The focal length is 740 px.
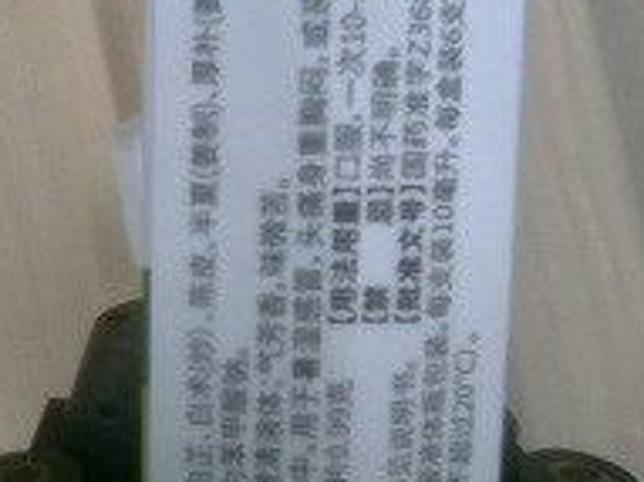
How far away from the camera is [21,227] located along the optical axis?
0.27 metres

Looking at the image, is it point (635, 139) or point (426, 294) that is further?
point (635, 139)

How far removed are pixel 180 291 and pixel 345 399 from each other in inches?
0.69

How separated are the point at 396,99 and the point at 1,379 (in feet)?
0.80

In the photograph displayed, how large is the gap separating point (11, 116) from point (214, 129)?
0.792 ft

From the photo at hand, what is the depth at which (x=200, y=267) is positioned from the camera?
6.2 centimetres

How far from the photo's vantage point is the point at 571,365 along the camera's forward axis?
1.032ft

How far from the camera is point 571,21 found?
32.6cm

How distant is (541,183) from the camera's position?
318 millimetres

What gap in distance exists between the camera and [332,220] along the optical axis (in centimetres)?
6.4

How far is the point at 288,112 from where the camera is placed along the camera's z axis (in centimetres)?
6.3

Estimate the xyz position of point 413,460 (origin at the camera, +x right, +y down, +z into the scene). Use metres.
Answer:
(0.008, 0.020, 0.067)

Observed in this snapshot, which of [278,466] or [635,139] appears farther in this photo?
[635,139]

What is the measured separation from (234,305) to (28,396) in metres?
0.23

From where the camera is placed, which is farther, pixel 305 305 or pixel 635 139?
pixel 635 139

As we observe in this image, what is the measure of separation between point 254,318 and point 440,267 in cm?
1.7

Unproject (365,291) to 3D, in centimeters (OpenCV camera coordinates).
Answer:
(0.4, 0.4, 6.5)

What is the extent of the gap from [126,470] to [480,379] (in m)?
0.04

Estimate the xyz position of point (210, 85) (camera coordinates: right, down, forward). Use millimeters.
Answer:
(-9, -13, 62)

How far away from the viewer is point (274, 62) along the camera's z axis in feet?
0.20

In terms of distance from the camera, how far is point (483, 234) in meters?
0.07
